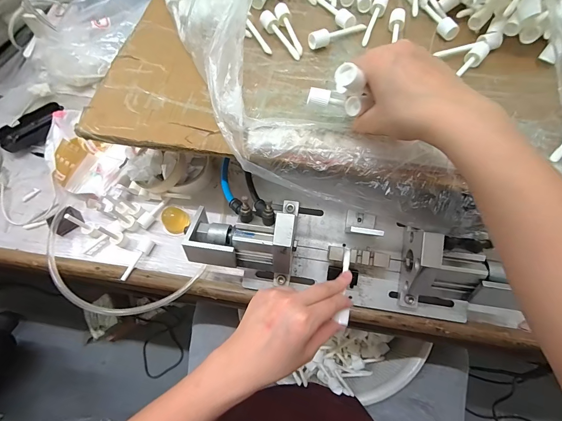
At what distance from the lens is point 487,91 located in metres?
0.339

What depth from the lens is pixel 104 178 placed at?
0.447 meters

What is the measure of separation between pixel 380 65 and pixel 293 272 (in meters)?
0.255

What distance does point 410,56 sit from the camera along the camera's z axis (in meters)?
0.227

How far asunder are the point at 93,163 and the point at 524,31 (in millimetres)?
609

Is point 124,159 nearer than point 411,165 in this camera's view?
No

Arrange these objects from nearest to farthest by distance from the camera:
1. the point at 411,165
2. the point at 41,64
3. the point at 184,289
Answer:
the point at 411,165 → the point at 184,289 → the point at 41,64

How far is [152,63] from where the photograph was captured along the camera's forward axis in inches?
15.10

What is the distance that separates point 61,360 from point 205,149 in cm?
114.9

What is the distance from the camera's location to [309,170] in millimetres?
294

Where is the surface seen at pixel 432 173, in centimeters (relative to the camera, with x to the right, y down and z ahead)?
(14.5, -3.6, 28.4)

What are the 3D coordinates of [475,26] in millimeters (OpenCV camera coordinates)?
(242, -230, 370)

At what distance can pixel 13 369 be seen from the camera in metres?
1.007

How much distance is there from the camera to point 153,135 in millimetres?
335

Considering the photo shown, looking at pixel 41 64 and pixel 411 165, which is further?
pixel 41 64

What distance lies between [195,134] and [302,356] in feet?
0.833

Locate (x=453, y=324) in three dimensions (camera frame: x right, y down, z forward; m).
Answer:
(0.213, 0.140, 0.365)

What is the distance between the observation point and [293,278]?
38.6 cm

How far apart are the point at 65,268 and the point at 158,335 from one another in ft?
2.470

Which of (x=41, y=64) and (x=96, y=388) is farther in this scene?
(x=96, y=388)

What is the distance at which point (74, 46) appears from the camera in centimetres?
51.3

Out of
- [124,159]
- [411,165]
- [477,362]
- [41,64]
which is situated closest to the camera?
[411,165]

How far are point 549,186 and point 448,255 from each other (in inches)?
6.05
